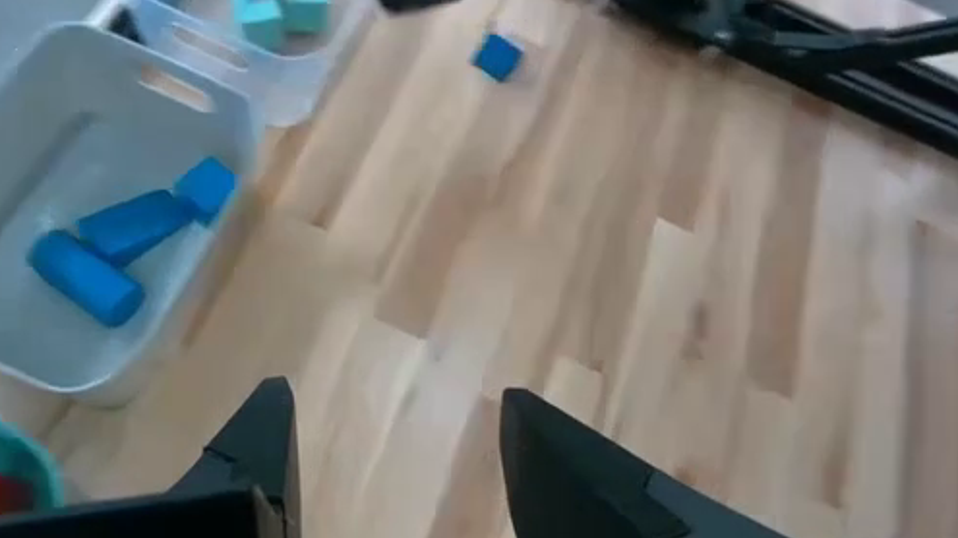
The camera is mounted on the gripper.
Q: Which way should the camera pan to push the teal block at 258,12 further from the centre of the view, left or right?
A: right
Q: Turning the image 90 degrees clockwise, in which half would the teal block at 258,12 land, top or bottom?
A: top
